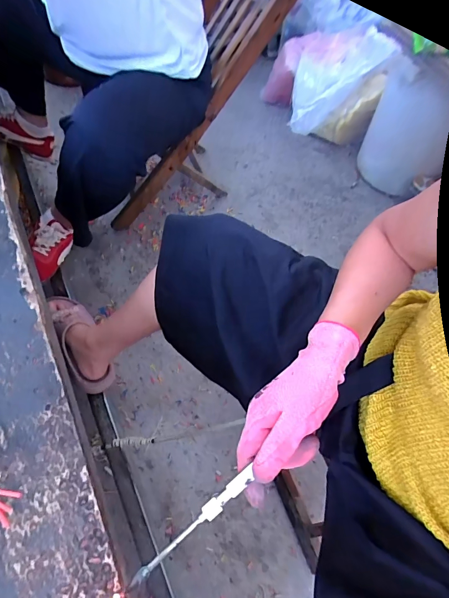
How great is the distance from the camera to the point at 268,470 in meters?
0.286

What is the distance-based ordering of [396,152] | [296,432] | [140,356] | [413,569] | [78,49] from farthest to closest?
[396,152], [140,356], [78,49], [413,569], [296,432]

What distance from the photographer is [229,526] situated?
783 mm

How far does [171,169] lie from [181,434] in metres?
0.746

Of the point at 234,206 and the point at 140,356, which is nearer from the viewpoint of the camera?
the point at 140,356

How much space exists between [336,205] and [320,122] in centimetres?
30.8

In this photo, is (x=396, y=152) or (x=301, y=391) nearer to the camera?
(x=301, y=391)

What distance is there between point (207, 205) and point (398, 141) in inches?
25.79

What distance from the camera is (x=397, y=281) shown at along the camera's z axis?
15.25 inches

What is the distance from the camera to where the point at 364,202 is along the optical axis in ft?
4.209

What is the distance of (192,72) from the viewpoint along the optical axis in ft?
2.593

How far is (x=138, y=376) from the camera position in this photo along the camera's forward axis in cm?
93.6

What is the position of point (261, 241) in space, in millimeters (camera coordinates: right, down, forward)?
(54, -85, 521)

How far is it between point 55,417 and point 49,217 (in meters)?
0.642

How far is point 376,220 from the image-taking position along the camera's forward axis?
1.346 feet

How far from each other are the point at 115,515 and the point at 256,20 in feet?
3.838

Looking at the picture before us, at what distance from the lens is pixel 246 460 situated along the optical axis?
307mm

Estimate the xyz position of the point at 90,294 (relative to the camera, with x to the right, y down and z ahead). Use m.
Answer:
(-0.396, -0.014, 1.049)

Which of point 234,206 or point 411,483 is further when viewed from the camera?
point 234,206

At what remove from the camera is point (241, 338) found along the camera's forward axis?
52.5 centimetres

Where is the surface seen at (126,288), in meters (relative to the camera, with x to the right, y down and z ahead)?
(-0.298, -0.033, 1.071)

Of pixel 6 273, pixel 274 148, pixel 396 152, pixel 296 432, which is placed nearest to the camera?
pixel 296 432

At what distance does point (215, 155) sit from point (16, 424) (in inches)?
50.91
